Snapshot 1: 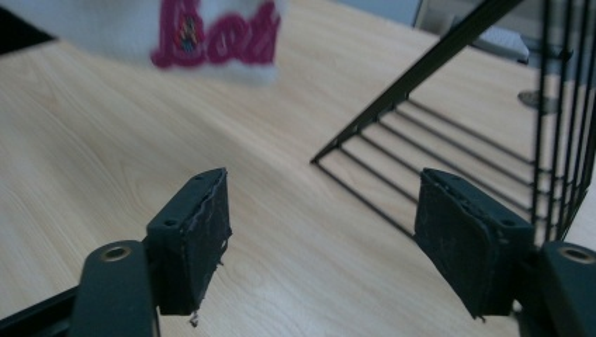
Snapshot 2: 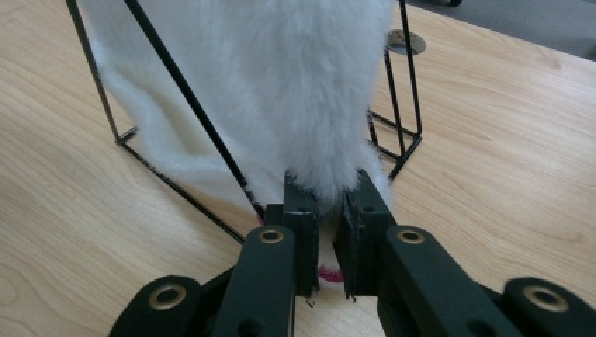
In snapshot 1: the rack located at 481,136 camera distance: 317 mm
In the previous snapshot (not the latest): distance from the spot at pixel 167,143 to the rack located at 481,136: 318 mm
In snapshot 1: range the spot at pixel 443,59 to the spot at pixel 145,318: 174 mm
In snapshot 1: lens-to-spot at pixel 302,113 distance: 335 mm
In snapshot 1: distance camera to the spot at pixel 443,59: 162 mm
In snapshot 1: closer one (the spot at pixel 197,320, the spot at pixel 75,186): The spot at pixel 197,320
